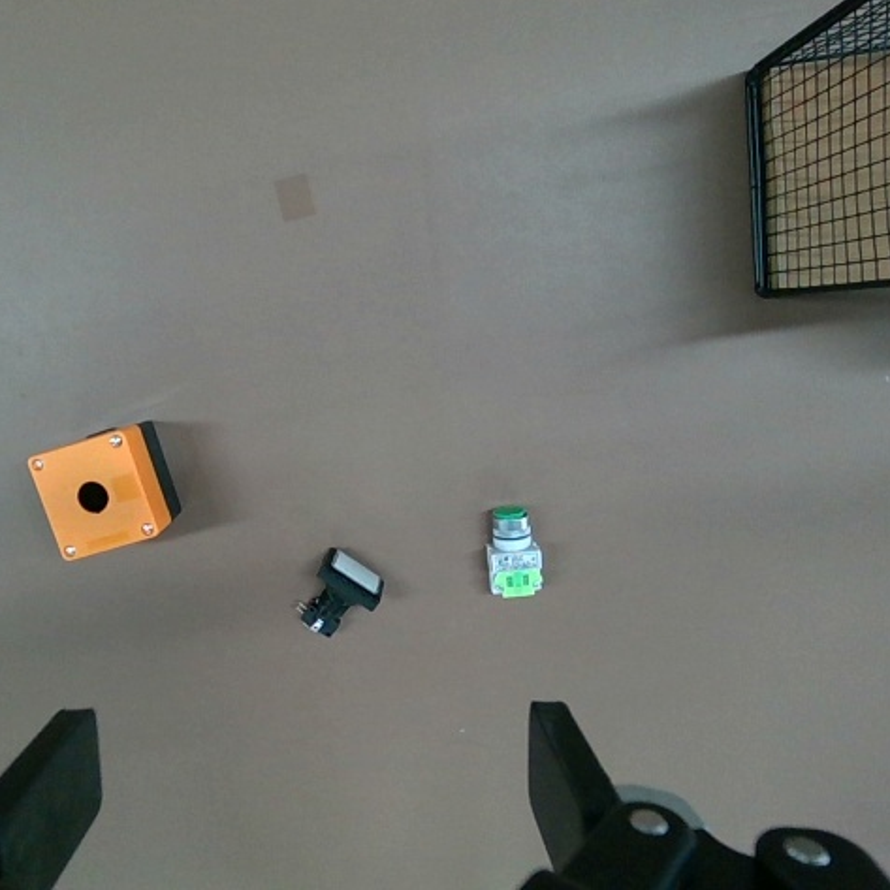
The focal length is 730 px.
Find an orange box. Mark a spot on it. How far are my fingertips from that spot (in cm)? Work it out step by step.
Where the fingertips would meet: pixel (319, 722), depth ≈ 16.4 cm
Orange box: pixel (106, 490), depth ≈ 49.6 cm
Forward = object depth - fingertip depth = 49.6 - 16.4 = 33.2 cm
Right of the fingertips ≈ -16.6 cm
Down from the fingertips ≈ -3.3 cm
Straight-line distance = √(forward² + right² + down²) = √(33.2² + (-16.6)² + (-3.3)²) = 37.3 cm
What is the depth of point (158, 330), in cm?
53.9
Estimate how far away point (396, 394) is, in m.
0.54
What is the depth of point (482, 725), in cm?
58.7
